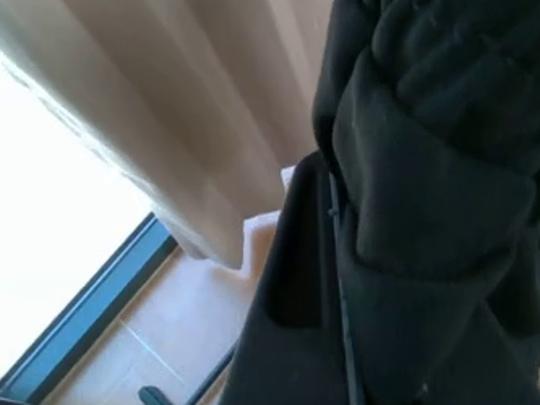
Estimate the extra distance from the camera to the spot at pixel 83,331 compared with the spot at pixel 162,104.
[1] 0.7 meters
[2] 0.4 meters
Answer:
2
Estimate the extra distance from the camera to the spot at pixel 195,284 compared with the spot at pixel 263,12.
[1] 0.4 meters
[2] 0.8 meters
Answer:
1
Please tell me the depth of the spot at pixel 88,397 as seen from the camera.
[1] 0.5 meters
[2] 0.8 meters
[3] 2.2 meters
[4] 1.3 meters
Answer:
4
